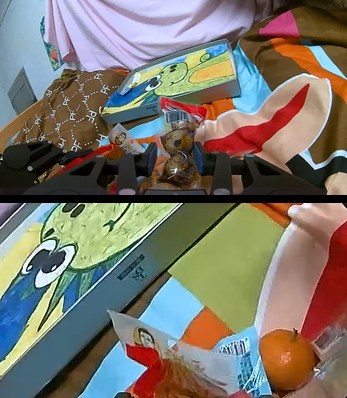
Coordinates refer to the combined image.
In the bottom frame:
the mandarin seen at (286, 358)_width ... 30 millimetres.
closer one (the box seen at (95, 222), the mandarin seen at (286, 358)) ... The mandarin.
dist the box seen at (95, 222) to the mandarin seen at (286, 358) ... 268 millimetres.
